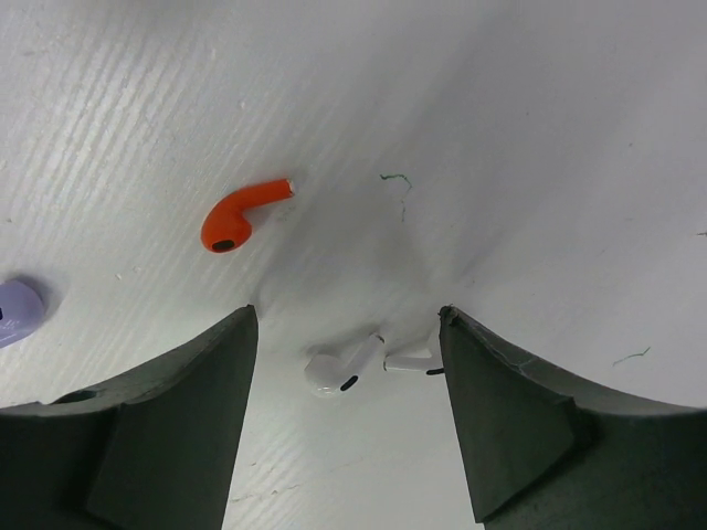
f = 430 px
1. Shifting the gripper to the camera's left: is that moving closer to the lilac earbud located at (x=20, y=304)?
yes
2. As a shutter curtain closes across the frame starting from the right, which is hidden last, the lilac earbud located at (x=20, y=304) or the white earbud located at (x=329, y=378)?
the lilac earbud
